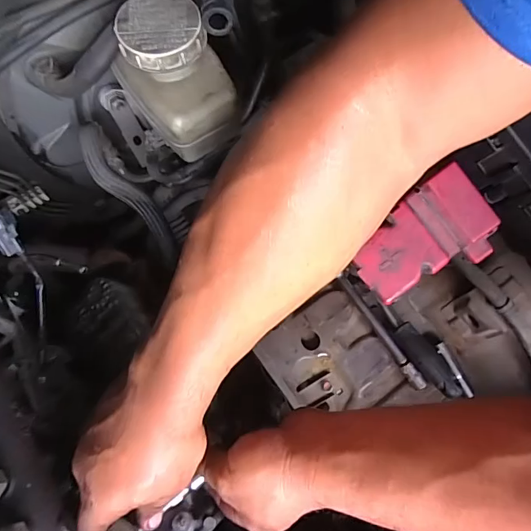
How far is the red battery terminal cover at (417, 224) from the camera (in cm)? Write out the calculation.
Edges: (367, 287), (483, 197)
Real size ≈ 10.3 cm
Apparent size = √((483 - 367)² + (287 - 197)²) = 147 px
Focal length ≈ 430 px
Distance = focal length · real size / apparent size = 430 · 10.3 / 147 = 30.1 cm
